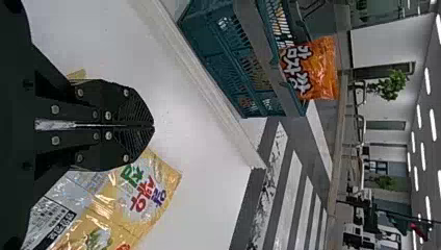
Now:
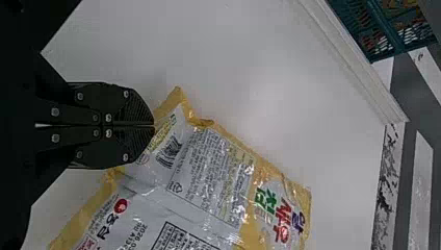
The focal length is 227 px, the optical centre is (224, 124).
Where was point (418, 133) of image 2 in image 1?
[294, 153]
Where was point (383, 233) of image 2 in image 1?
[257, 236]
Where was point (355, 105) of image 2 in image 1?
[226, 155]
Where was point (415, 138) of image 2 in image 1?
[291, 155]
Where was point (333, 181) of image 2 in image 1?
[193, 227]
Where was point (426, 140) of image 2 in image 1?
[298, 157]
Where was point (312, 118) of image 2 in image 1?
[181, 172]
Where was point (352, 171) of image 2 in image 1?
[213, 214]
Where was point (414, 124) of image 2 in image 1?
[292, 144]
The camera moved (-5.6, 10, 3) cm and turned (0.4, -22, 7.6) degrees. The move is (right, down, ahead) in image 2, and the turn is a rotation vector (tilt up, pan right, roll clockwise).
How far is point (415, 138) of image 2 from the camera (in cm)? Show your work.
In image 1: (291, 155)
Lens distortion: small
Corrected for the turn = (291, 155) rotated by (-0.4, 22, -7.6) degrees = (409, 146)
Parallax in y = 146 - 138 = 8 px, too small to triangulate
Estimated depth: about 263.4 cm
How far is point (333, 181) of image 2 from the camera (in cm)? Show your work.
In image 1: (193, 227)
Lens distortion: small
Corrected for the turn = (193, 227) rotated by (-0.4, 22, -7.6) degrees = (296, 230)
Parallax in y = 230 - 181 = 49 px
Pixels from centre = 230 - 124 = 106 px
Depth = (focal length * move down - pixels from centre * move ahead) / parallax = (227 * 10 - 106 * 3) / 49 = (2270 - 318) / 49 = 1952 / 49 = 39.8 cm
